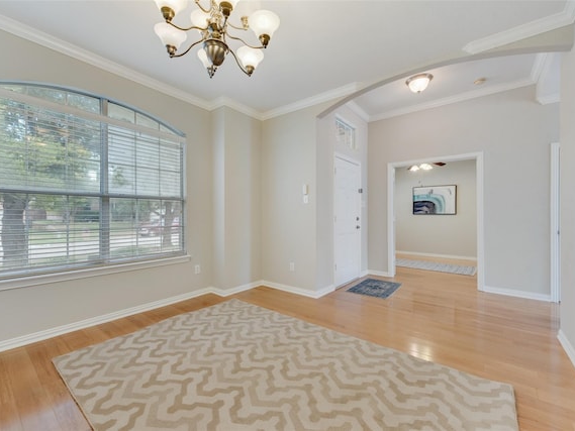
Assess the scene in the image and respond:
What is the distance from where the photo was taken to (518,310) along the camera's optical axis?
314cm

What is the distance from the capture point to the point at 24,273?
2.22 meters

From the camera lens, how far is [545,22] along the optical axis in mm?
2160

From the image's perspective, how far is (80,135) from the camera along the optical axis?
2548mm

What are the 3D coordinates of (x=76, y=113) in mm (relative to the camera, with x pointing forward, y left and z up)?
(2501, 2089, 1006)

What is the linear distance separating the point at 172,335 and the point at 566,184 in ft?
12.1

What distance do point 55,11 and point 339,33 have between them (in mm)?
2342

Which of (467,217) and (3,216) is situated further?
(467,217)

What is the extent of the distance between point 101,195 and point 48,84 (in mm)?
1097

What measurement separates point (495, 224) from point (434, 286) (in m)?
1.25

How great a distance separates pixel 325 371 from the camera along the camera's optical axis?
1.88 m

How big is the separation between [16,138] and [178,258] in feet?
6.37

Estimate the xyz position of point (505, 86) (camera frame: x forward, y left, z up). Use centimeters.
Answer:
(372, -304, 180)

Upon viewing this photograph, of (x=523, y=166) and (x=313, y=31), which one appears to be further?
(x=523, y=166)

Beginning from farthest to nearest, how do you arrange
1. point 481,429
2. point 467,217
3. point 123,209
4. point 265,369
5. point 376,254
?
point 467,217 → point 376,254 → point 123,209 → point 265,369 → point 481,429

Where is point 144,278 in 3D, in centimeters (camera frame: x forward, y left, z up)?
(305, 172, -75)

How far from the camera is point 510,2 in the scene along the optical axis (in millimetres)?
1988

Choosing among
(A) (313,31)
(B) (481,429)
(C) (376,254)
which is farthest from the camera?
(C) (376,254)

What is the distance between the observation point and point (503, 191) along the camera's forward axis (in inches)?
149

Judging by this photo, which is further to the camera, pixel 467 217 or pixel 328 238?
pixel 467 217

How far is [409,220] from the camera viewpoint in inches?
281

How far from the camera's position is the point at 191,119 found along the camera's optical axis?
3.55m

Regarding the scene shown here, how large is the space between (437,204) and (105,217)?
274 inches
